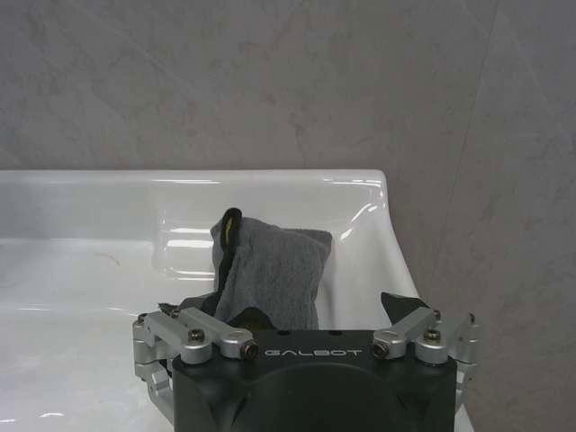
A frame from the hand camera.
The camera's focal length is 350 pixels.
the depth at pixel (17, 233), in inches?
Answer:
About 14.1 inches.
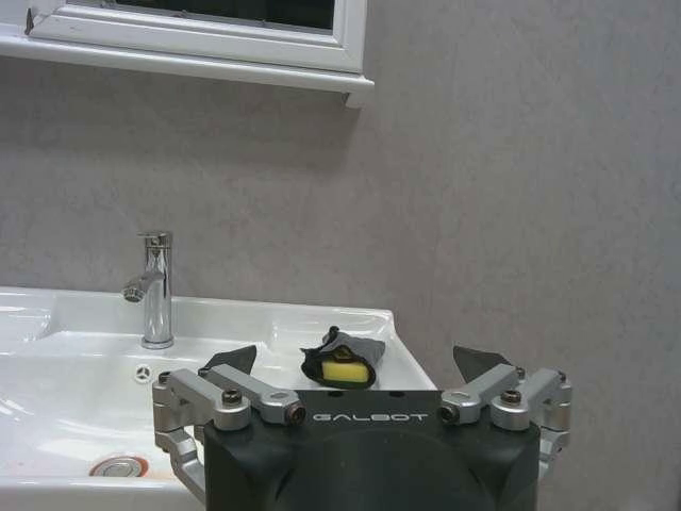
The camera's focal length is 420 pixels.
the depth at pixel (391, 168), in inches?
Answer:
About 29.5 inches.
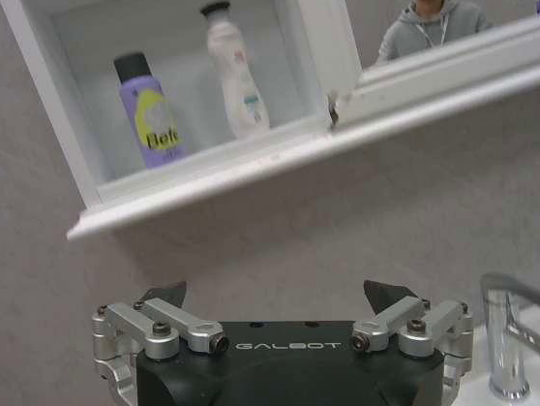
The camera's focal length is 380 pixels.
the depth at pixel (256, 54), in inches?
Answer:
About 15.9 inches.
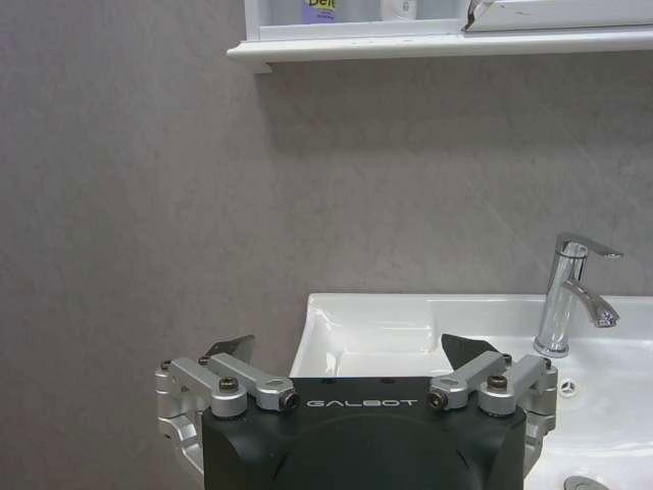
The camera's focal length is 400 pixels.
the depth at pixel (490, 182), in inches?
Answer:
About 24.8 inches.
